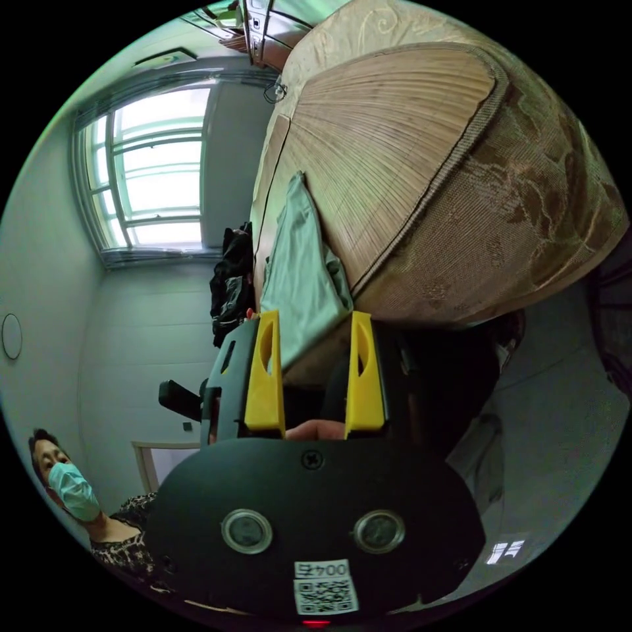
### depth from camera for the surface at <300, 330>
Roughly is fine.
Approx. 0.4 metres

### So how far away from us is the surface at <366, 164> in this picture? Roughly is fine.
Approx. 0.2 metres

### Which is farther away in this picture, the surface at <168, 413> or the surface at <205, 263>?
The surface at <205, 263>

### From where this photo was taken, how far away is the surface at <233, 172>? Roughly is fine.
Approx. 1.7 metres

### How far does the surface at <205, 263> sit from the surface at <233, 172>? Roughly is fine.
Approx. 1.7 metres

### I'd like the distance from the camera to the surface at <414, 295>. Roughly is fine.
Approx. 0.2 metres

